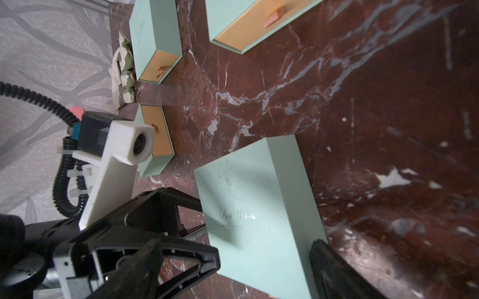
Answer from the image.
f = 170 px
The drawer at (248,28) sits 0.134 meters from the gripper's fingertips.
